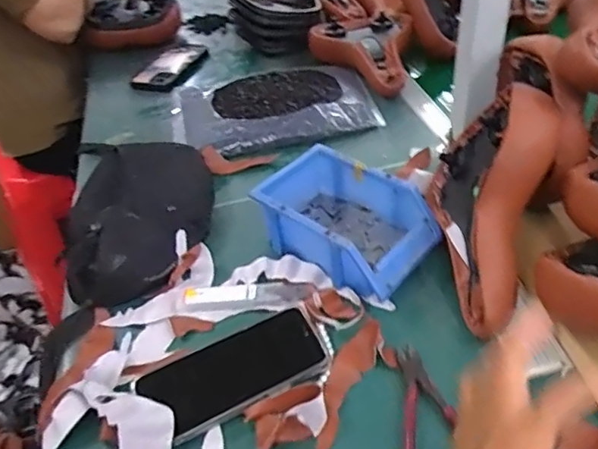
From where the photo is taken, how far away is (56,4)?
3.336ft

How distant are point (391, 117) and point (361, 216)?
272mm

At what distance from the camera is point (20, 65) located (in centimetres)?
130.9

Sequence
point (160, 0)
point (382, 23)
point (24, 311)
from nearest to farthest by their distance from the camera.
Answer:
point (382, 23) < point (160, 0) < point (24, 311)

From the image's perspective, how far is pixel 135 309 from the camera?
587mm

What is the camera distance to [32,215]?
1345 millimetres

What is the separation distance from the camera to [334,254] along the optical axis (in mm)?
551

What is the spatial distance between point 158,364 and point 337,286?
19.0 centimetres

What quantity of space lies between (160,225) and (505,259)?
0.40 metres

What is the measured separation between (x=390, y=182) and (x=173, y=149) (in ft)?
1.08

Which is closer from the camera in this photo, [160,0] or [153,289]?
[153,289]

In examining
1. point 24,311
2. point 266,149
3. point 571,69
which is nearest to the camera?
point 571,69

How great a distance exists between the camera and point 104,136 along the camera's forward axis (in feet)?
2.85

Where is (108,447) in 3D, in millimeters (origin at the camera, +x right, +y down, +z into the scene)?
(-156, 184, 482)

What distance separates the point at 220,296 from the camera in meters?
0.58

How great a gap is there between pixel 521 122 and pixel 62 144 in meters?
1.03

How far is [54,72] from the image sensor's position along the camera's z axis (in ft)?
4.21

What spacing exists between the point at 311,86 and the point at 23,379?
3.178 feet

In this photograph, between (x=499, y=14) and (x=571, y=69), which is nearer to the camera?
(x=571, y=69)

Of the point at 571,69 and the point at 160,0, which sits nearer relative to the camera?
the point at 571,69

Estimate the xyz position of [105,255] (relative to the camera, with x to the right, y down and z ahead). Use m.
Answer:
(-0.202, 0.031, 0.601)

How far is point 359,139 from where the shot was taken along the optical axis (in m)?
0.81

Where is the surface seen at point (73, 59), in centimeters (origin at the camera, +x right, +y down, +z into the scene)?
(-49.2, -36.4, 123.1)
